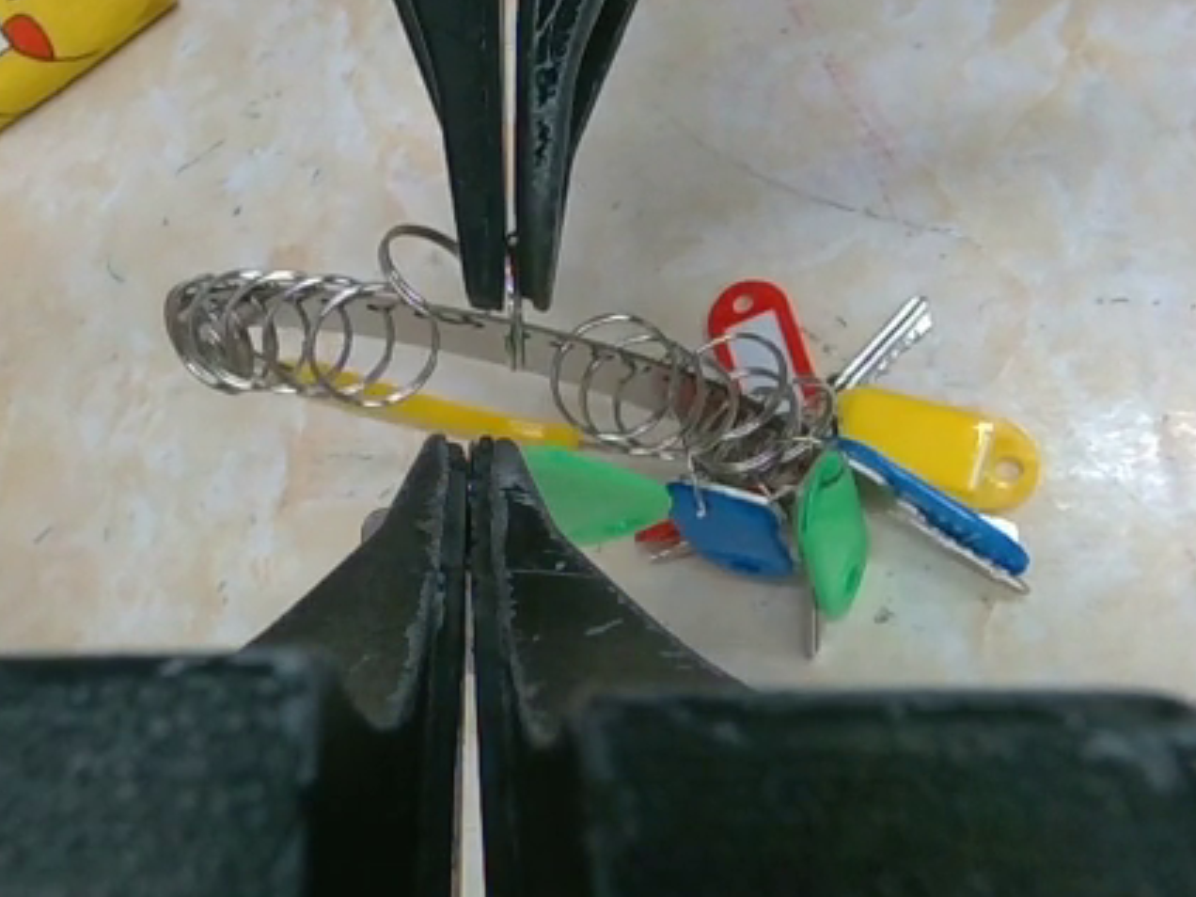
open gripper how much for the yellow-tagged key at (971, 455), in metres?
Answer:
The physical width of the yellow-tagged key at (971, 455) comes out to 0.018 m.
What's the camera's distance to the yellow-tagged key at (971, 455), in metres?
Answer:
The camera is separated from the yellow-tagged key at (971, 455) by 0.247 m.
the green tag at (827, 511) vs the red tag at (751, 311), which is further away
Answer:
In this photo, of the green tag at (827, 511) and the red tag at (751, 311), the more distant one is the red tag.
